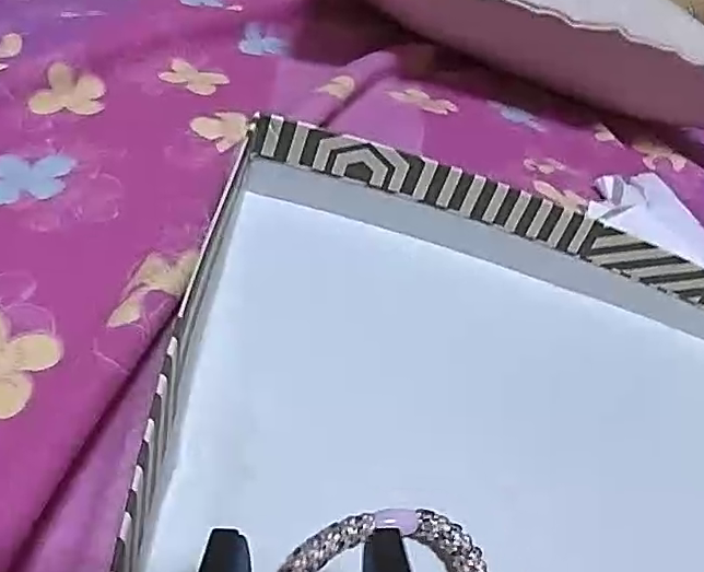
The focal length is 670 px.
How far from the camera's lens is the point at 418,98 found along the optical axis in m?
0.41

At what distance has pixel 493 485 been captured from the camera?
19.1cm

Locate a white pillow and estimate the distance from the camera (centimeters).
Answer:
(542, 21), 39.8 centimeters

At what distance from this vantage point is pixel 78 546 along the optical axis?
13.6 cm

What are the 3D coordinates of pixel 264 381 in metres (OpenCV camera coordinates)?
(-0.025, 0.027, 0.192)

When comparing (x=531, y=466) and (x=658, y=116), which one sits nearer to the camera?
(x=531, y=466)

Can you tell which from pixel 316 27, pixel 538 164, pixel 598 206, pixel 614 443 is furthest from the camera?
pixel 316 27

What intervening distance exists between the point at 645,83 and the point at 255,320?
383 millimetres

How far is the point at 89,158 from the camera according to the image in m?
0.26

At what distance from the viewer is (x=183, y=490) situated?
0.16m

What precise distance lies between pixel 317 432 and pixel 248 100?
0.21 metres

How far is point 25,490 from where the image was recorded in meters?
0.14

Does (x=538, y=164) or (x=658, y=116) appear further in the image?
(x=658, y=116)

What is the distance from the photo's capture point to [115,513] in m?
0.14

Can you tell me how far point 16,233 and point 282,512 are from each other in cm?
13.4

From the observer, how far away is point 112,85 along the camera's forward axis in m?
0.31

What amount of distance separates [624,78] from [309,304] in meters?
0.35

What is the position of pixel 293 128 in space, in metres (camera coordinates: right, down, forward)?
(-0.021, -0.059, 0.247)
